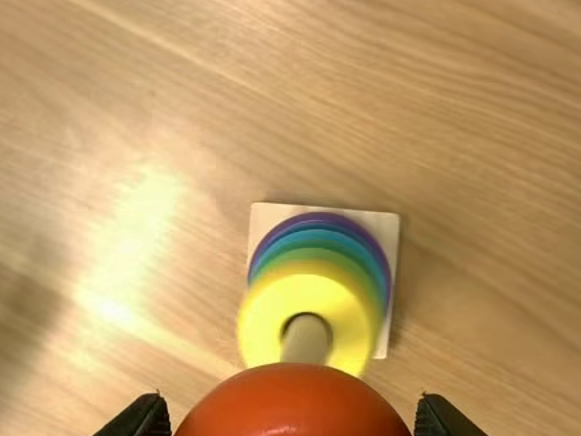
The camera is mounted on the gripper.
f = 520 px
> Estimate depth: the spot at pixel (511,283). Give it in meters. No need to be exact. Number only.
0.30
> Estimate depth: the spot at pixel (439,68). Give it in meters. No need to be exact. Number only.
0.30
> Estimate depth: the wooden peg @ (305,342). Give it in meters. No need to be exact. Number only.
0.17
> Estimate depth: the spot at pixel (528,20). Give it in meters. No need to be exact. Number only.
0.29
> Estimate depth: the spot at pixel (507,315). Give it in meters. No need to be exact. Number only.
0.30
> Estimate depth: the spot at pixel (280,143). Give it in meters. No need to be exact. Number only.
0.31
